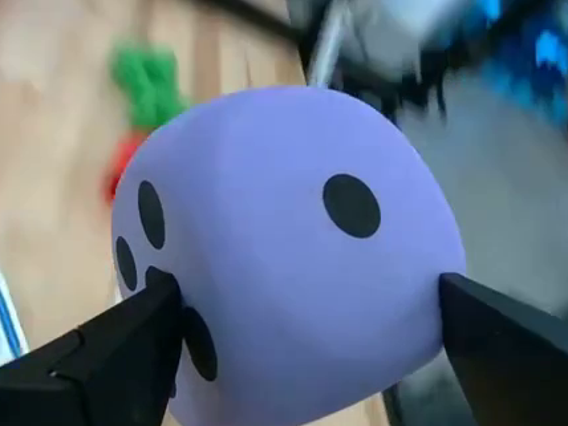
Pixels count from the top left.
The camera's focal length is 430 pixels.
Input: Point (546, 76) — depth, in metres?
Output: 4.019 metres from the camera.
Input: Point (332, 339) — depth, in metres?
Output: 0.085 metres from the camera.
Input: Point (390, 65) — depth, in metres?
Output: 0.790 metres from the camera.
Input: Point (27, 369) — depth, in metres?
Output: 0.059 metres from the camera.
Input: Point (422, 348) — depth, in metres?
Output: 0.096 metres from the camera.
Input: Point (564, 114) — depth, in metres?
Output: 4.046 metres from the camera.
